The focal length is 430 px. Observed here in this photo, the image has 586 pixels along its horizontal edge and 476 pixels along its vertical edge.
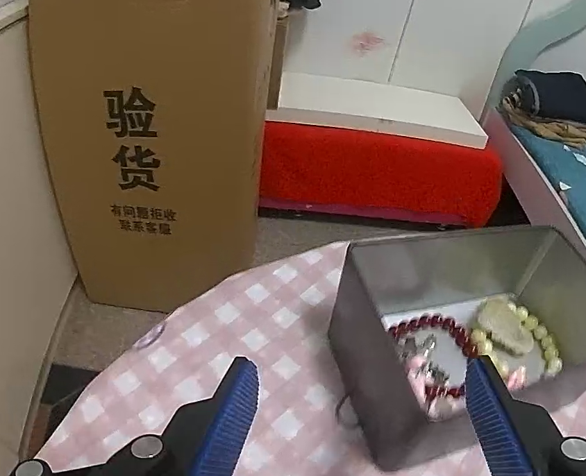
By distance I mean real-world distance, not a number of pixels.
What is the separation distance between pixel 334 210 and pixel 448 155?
39.6cm

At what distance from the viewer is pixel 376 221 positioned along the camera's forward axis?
1.457 metres

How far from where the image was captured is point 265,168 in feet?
4.092

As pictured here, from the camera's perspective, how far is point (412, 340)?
241 millimetres

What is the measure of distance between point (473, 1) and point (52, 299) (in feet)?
5.016

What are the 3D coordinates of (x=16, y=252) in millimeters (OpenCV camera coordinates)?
(-577, 23, 755)

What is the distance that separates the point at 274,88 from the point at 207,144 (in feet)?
1.427

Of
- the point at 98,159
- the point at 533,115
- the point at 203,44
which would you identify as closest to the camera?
the point at 203,44

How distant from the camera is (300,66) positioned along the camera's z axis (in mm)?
1403

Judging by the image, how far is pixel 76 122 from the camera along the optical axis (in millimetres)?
749

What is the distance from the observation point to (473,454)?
7.46 inches

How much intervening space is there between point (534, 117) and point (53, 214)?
1403mm

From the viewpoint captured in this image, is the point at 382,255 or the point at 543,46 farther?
the point at 543,46

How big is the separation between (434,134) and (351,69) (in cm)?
40.4

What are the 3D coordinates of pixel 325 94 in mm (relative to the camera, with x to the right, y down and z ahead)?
(92, -443, 1276)

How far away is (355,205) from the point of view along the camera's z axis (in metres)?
1.333

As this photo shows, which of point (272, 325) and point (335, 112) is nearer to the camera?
point (272, 325)

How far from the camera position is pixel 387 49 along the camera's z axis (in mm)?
1345

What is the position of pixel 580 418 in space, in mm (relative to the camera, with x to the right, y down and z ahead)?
(172, 111, 203)

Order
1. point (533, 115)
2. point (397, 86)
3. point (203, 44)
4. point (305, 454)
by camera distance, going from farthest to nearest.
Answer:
point (397, 86), point (533, 115), point (203, 44), point (305, 454)

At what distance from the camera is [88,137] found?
77.3 centimetres

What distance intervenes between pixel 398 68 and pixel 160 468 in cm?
151.3

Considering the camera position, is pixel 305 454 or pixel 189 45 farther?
pixel 189 45
